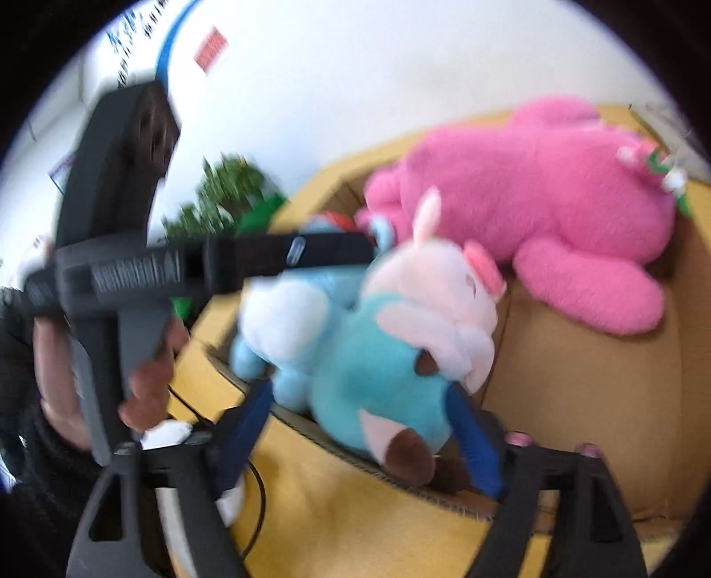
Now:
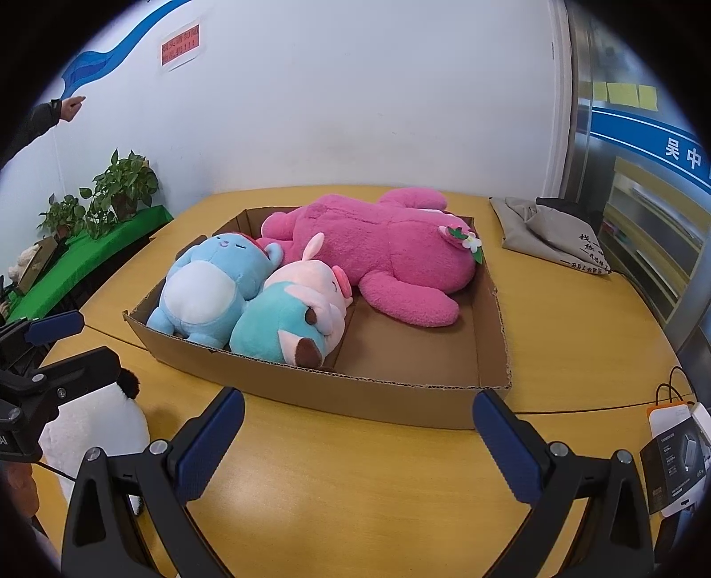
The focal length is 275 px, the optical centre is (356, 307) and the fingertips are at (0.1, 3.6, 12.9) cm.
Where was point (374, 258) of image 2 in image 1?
[528, 220]
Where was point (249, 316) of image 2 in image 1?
[330, 366]
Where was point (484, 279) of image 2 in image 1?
[693, 245]
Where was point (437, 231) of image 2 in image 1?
[617, 159]
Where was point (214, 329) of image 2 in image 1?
[306, 362]
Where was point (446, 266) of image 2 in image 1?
[642, 222]
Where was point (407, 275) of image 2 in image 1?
[584, 242]
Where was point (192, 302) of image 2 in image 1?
[270, 332]
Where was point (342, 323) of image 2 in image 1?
[488, 348]
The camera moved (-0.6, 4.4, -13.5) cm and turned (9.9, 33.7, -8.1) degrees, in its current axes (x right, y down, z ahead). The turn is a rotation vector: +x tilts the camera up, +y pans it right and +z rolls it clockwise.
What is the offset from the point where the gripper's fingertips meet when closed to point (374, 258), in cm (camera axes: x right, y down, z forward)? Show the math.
Match in image 1: (528, 220)
Lens distortion: too large to triangulate
Estimated depth ~ 36.4 cm
Right of the camera = (x - centre x) * depth / focal length = (374 - 356) * 36.4 / 275 = 2.4 cm
Down from the camera = (y - centre y) * depth / focal length = (258 - 307) * 36.4 / 275 = -6.5 cm
Offset = (right, down, depth) - fingertips = (2.4, -6.5, 36.4) - (0.1, 3.6, 12.9) = (2.3, -10.1, 23.5) cm
Is that point where the fingertips would close? no
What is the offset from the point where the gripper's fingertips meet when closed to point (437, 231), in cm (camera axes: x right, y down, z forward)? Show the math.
Match in image 1: (617, 159)
Lens distortion: too large to triangulate
Estimated depth ~ 33.1 cm
Right of the camera ~ 10.4 cm
Down from the camera ~ -9.7 cm
Offset = (right, down, depth) - fingertips = (10.4, -9.7, 33.1) - (0.1, 3.6, 12.9) = (10.3, -13.3, 20.2) cm
Is that point where the fingertips would close? no
